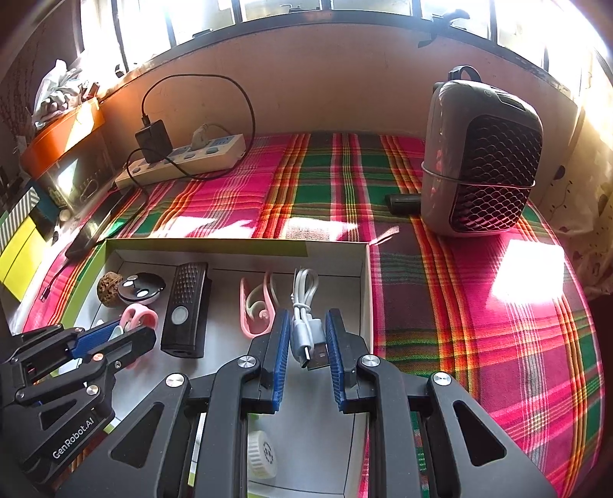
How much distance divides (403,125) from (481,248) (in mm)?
261

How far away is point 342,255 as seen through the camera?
146 millimetres

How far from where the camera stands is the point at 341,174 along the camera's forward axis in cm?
26.1

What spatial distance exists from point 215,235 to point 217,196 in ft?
0.23

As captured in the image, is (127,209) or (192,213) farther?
(127,209)

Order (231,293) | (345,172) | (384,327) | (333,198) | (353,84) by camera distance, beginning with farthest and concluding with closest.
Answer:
(353,84) > (345,172) > (333,198) > (231,293) > (384,327)

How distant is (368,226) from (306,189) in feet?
0.28

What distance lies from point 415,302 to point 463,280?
0.159 ft

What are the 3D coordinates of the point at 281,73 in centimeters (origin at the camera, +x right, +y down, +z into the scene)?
(-3.7, -29.0, 28.9)

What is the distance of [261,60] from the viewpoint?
0.893ft

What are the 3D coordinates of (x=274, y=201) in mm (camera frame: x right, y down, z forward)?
(-31, -57, 237)

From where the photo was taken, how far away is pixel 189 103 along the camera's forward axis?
0.33m

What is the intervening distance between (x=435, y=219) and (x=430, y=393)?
5.67 inches

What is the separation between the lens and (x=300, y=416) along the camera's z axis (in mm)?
108

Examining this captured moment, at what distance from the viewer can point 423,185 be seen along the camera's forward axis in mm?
170

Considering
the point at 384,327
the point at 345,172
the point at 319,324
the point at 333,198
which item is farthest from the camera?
the point at 345,172

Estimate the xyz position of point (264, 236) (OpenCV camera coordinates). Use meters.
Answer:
(-0.034, -0.018, 0.198)

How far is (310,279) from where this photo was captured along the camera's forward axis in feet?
0.47

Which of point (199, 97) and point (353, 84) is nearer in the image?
point (353, 84)

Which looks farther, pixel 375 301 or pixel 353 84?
pixel 353 84

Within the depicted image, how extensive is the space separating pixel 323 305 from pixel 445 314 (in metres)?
0.09

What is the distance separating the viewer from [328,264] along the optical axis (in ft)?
0.50

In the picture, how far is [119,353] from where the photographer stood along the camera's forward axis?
9.6 cm
